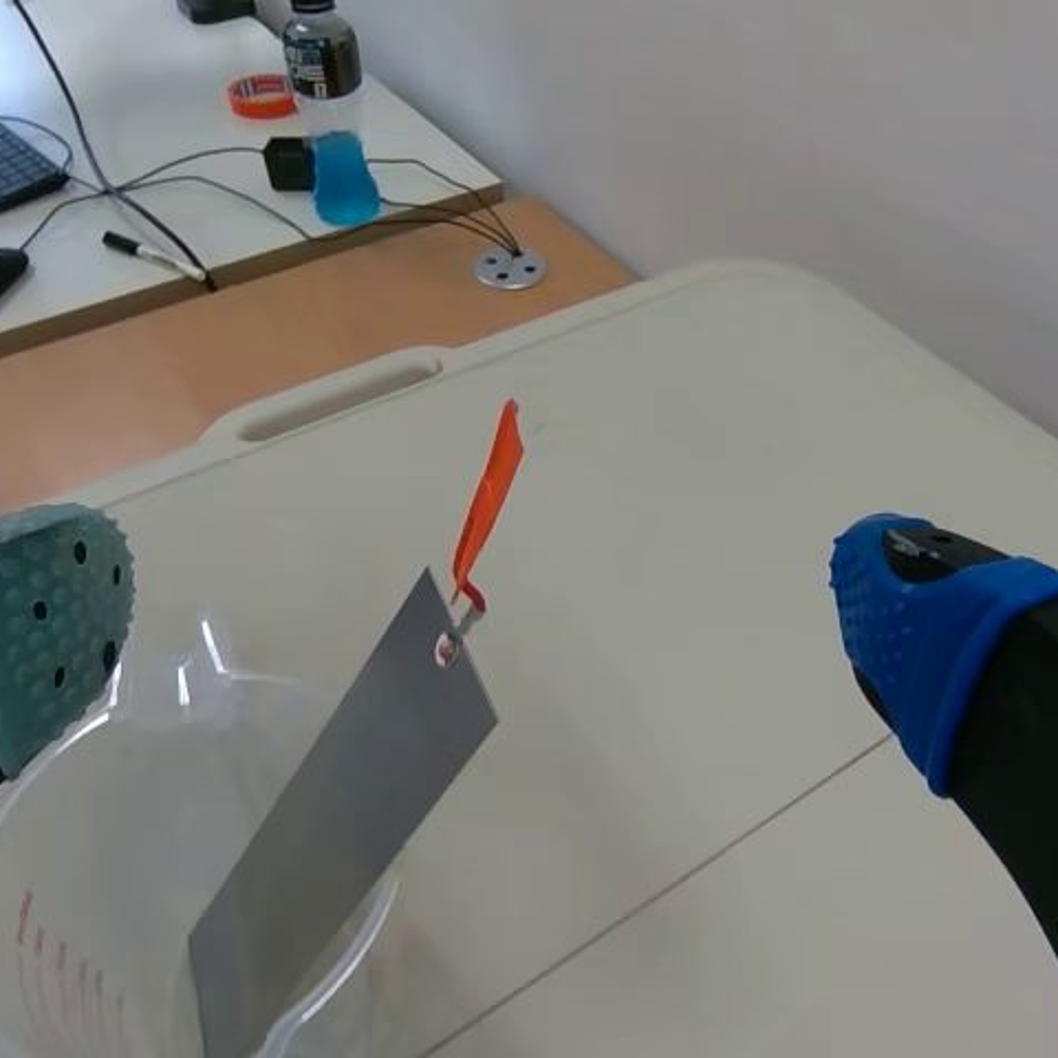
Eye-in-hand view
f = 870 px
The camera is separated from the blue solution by 34.9 inches.
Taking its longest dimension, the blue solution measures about 3.5 inches.
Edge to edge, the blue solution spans 2.2 inches.
